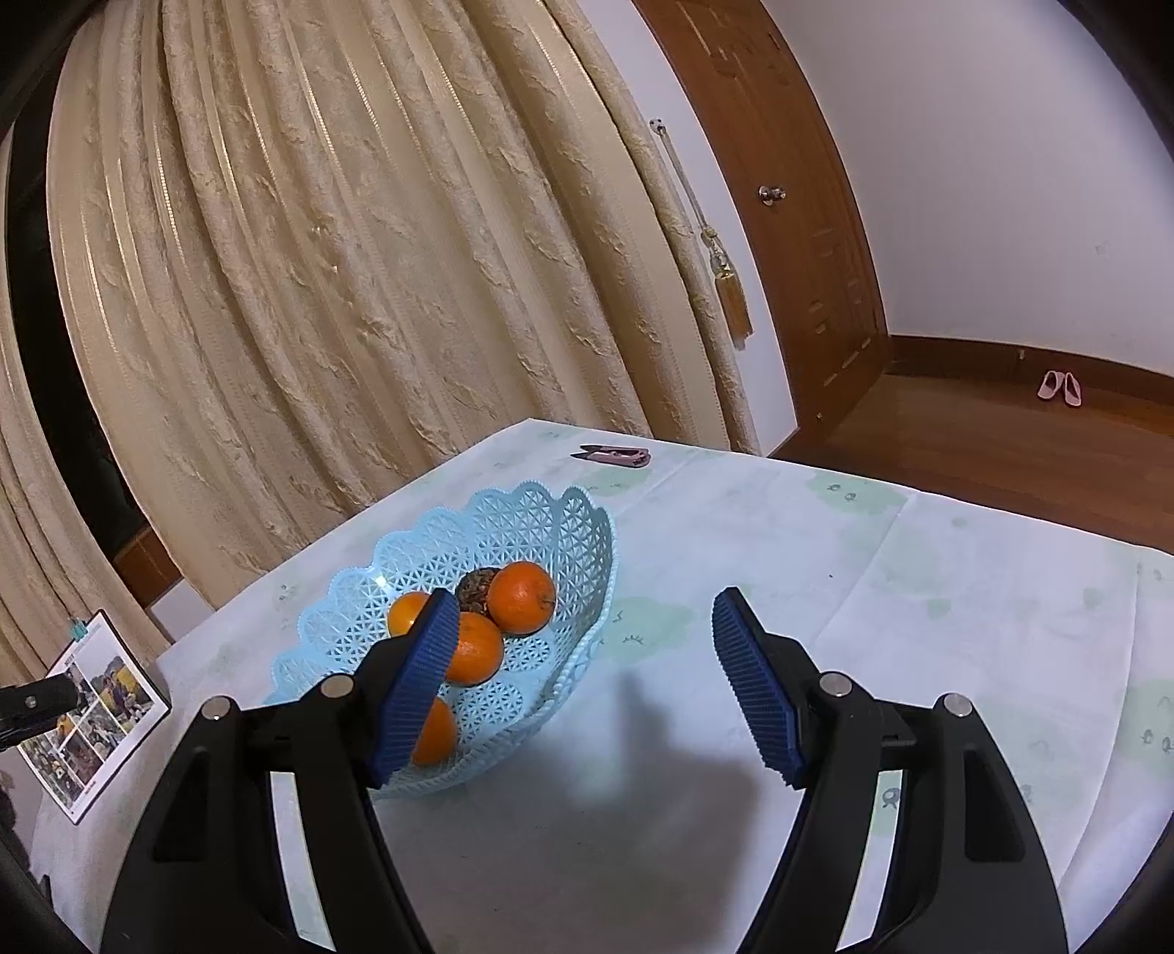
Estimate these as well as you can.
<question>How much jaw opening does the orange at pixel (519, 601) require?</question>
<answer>3.6 cm</answer>
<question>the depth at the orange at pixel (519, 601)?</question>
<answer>22.5 cm</answer>
